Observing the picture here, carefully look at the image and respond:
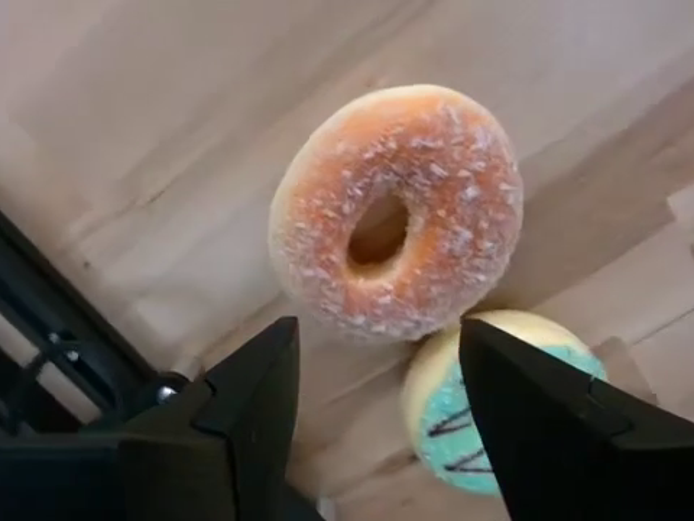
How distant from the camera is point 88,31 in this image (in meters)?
0.183

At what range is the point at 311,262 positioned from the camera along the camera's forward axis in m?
0.176

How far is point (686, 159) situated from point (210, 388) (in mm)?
203

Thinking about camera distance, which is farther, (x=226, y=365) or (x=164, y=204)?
(x=164, y=204)

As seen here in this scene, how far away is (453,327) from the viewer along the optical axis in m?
0.199

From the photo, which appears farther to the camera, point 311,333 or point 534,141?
point 311,333

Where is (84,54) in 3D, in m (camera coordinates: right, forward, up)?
(-0.106, 0.186, 0.083)

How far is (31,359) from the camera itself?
223 millimetres

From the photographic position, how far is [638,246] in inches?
7.82

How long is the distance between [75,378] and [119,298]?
0.043 meters

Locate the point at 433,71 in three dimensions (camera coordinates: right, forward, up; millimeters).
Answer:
(33, 183, 73)

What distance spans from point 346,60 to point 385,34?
1.7 centimetres

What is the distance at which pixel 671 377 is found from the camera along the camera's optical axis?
0.216 metres

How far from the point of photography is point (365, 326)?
0.182m

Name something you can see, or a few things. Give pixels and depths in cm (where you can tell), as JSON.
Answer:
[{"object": "teal-frosted donut", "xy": [451, 427], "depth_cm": 19.4}, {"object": "sugar-dusted donut", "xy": [393, 210]}]

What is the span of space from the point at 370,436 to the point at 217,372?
178 millimetres

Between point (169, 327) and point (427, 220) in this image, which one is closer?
point (427, 220)

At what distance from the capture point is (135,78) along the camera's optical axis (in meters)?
0.188
